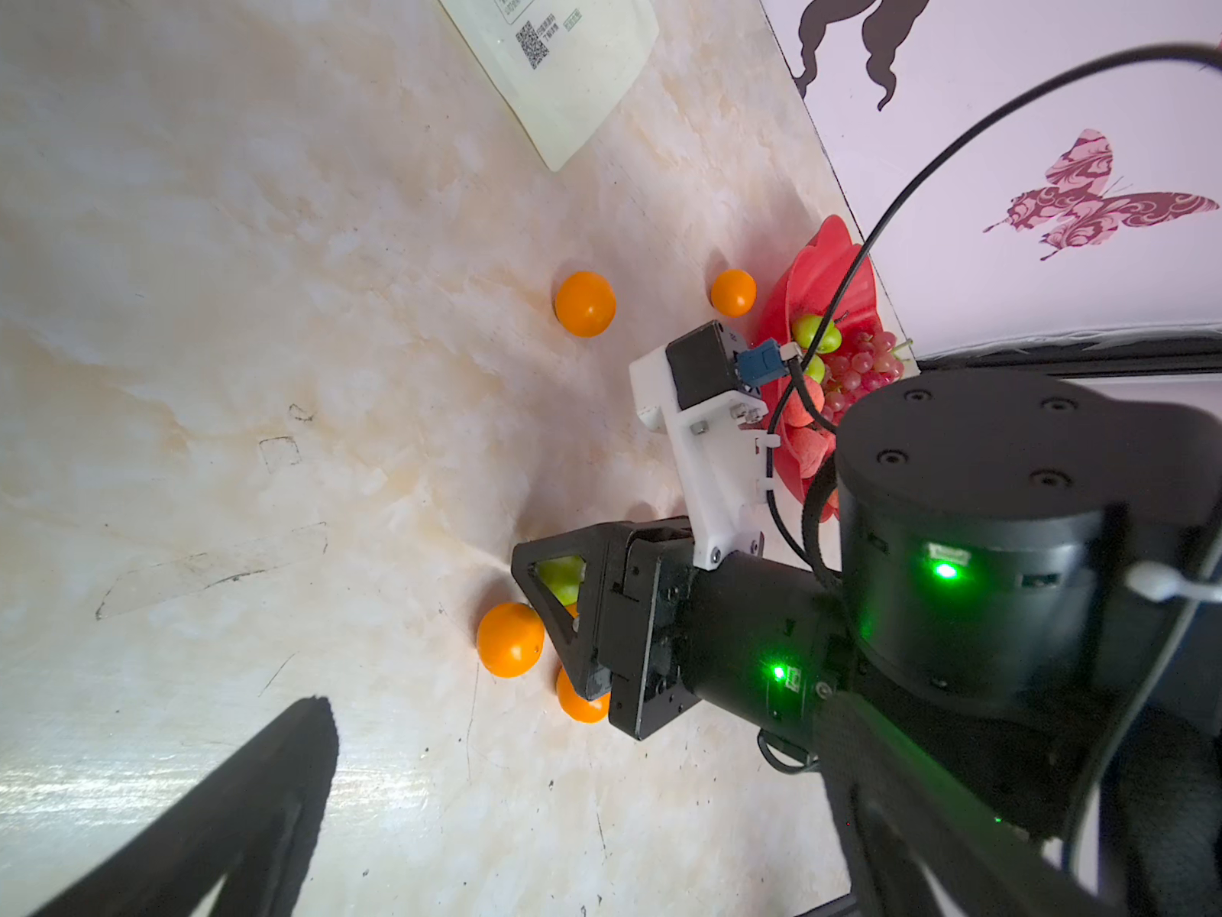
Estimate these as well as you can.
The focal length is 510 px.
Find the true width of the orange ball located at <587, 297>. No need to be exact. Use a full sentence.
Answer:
To grasp the orange ball located at <587, 297>, the gripper must open about 3 cm.
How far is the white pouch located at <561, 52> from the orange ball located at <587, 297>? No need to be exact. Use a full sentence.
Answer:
The 3D distance between the white pouch located at <561, 52> and the orange ball located at <587, 297> comes to 12 cm.
